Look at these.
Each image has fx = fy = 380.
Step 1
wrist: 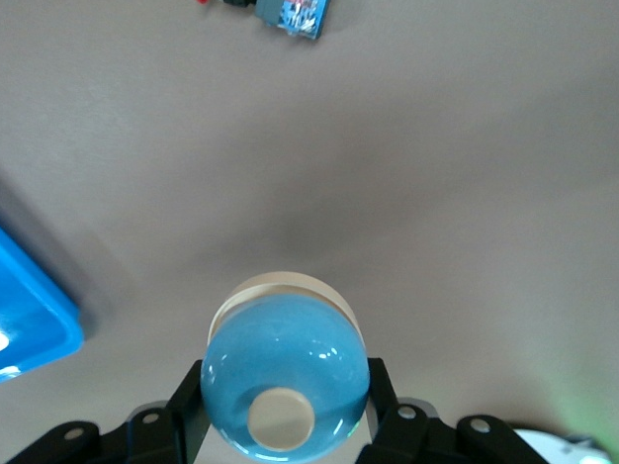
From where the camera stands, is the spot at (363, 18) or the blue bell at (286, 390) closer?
The blue bell at (286, 390).
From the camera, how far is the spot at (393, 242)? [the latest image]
Roughly 30.9 cm.
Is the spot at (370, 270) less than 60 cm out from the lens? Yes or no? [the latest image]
Yes.
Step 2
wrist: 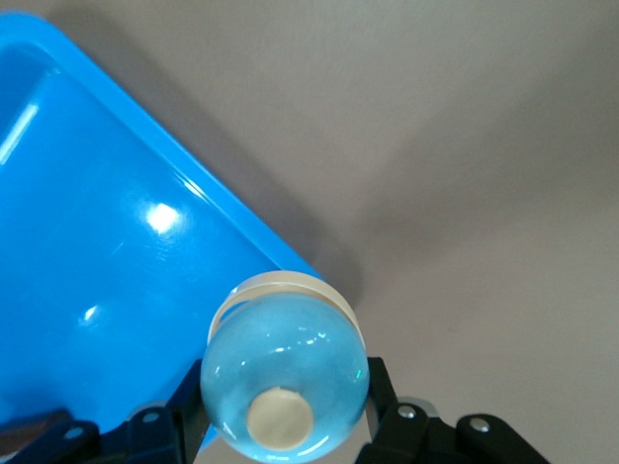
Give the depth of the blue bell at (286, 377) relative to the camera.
Roughly 11.2 cm.
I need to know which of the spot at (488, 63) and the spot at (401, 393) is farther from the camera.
The spot at (401, 393).
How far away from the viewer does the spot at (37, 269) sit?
Roughly 27.3 cm.
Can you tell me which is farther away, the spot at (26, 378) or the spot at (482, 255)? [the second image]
The spot at (26, 378).
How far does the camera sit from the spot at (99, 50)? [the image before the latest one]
Roughly 26.7 cm.
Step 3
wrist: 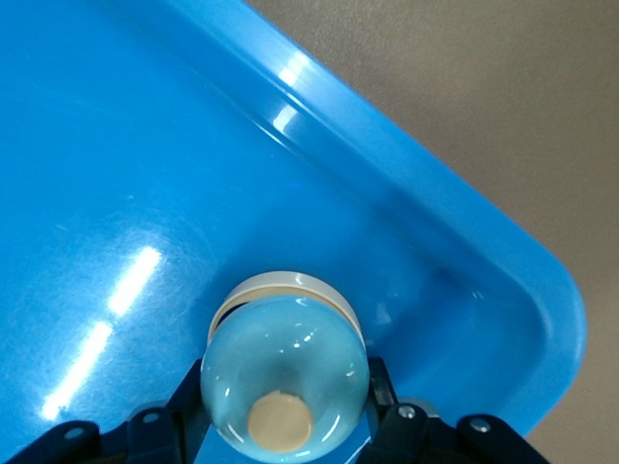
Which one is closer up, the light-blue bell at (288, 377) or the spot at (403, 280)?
The light-blue bell at (288, 377).
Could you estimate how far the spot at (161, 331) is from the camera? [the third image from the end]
Roughly 39.1 cm.
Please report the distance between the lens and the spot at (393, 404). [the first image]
Roughly 11.9 cm.
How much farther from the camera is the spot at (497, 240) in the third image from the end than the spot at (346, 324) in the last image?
17.3 cm.
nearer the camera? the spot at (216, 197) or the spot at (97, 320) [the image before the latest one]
The spot at (216, 197).
